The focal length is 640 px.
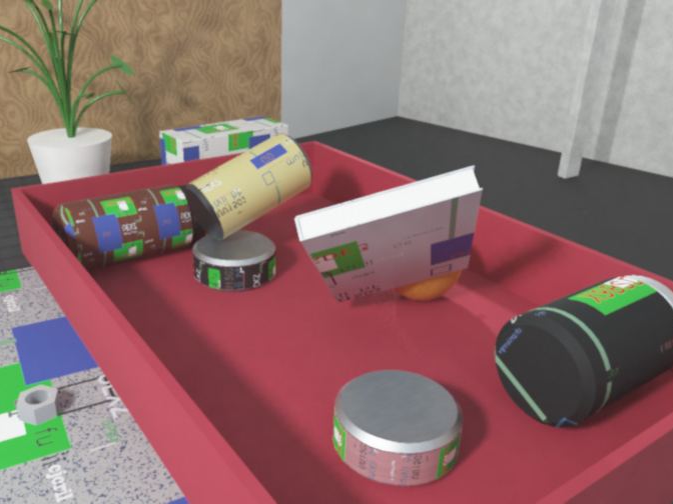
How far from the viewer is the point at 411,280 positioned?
575 millimetres

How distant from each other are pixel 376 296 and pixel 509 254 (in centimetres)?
14.1

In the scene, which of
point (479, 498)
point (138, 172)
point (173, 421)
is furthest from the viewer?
point (138, 172)

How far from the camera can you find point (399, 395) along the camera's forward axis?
437 millimetres

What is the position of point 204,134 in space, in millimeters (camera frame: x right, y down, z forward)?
(-172, -154, 827)

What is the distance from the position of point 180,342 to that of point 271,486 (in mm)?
185

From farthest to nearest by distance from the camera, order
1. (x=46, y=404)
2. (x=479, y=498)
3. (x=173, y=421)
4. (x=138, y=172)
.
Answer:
(x=138, y=172)
(x=46, y=404)
(x=479, y=498)
(x=173, y=421)

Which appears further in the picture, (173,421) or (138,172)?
(138,172)

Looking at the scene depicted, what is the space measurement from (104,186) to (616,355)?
55.6 cm

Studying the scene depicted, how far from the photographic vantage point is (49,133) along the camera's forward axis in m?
0.816

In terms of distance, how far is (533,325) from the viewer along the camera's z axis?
45.0cm

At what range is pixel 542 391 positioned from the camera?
45.7 centimetres

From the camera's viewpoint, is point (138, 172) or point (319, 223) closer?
point (319, 223)

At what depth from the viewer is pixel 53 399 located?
17.62 inches

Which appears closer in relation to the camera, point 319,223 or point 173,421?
point 173,421

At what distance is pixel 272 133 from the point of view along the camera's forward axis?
87.8 centimetres

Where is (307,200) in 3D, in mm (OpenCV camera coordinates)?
(-40, -71, 882)

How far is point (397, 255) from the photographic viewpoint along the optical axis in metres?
0.499

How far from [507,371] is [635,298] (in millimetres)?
108

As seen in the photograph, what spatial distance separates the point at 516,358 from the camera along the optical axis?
0.469 metres

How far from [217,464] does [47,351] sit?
26.7cm

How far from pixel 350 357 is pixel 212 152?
0.400 meters

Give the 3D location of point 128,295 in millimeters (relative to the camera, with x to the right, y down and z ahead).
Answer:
(-203, 43, 616)
